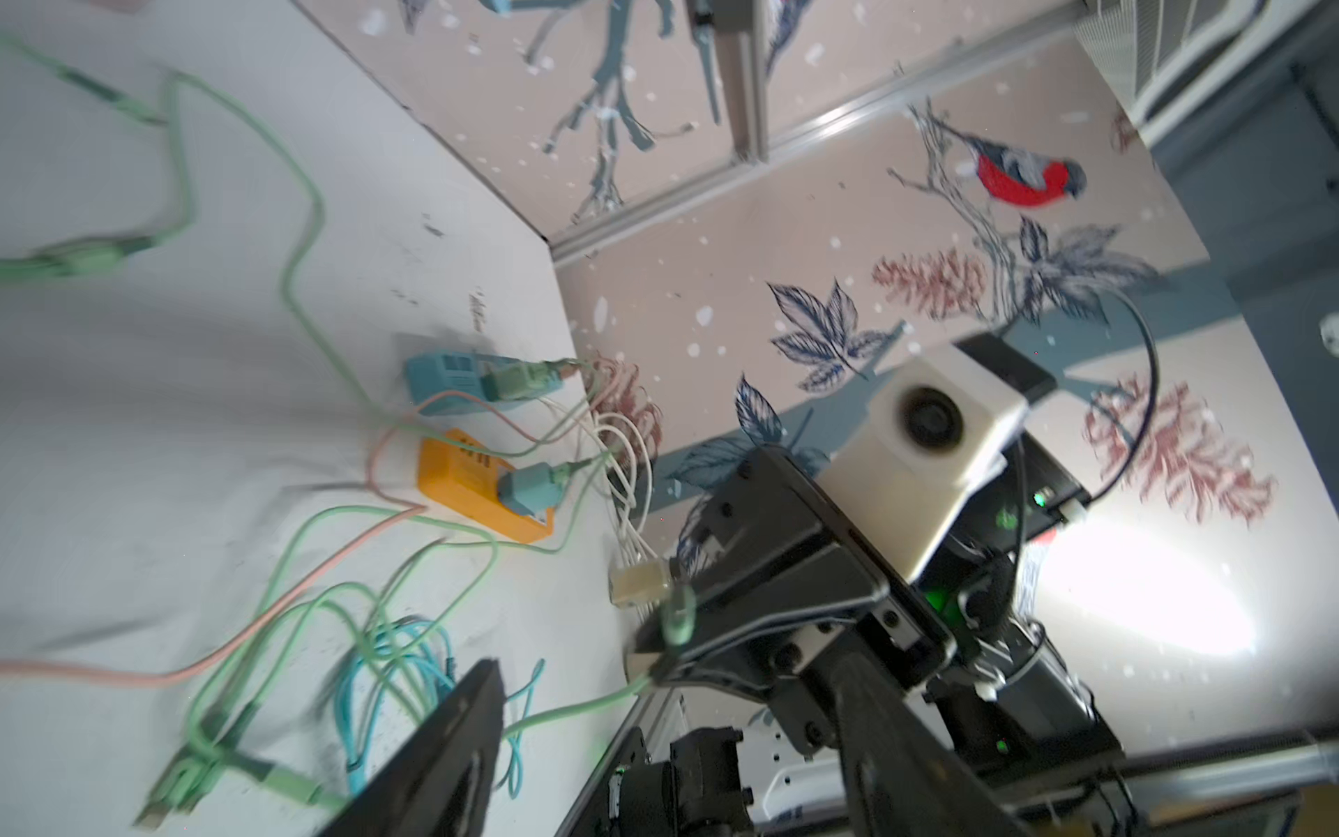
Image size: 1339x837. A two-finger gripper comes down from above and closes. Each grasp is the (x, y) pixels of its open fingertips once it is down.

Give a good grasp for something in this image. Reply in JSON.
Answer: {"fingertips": [[550, 453], [568, 499]]}

